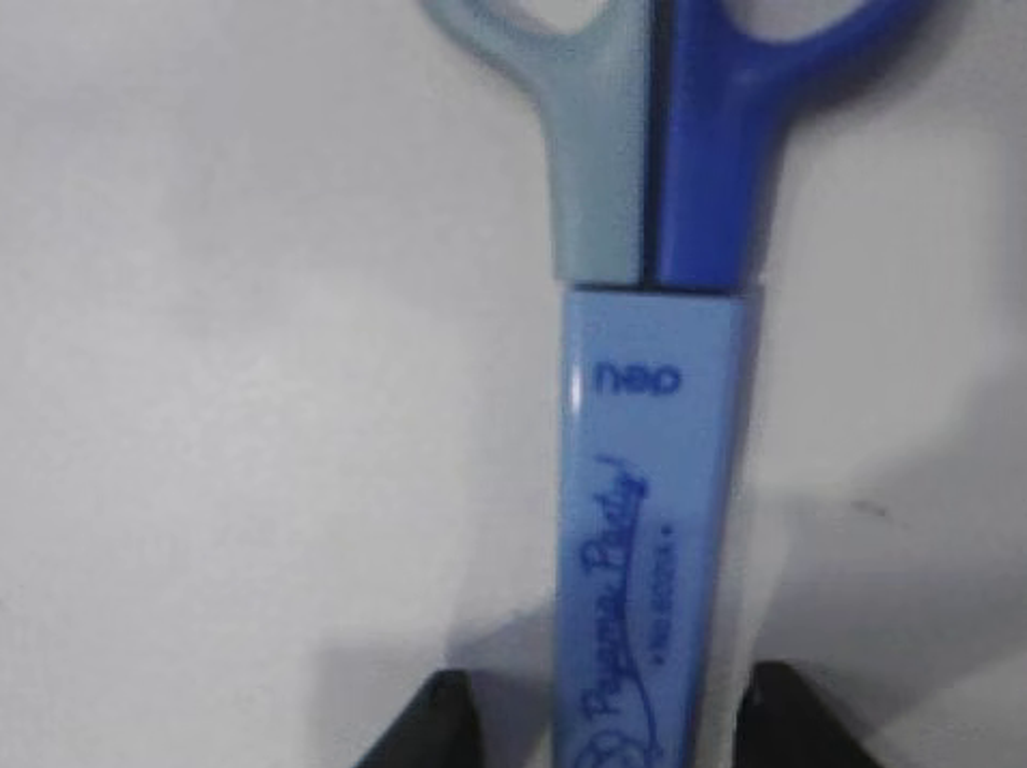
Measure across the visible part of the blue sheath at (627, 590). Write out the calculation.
True size ≈ 1.6 cm
Edges: (559, 589), (712, 593)
Size in pixels = √((712 − 559)² + (593 − 589)²) = 153 px
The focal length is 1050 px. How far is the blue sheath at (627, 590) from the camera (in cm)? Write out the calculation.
Distance = focal length × true size ÷ size in pixels = 1050 × 1.6 ÷ 153 = 11.0 cm
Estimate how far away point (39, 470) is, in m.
0.118
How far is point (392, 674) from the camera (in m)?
0.122
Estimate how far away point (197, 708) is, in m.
0.124
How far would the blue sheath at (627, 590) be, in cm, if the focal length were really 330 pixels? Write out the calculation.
Distance = focal length × true size ÷ size in pixels = 330 × 1.6 ÷ 153 = 3.5 cm
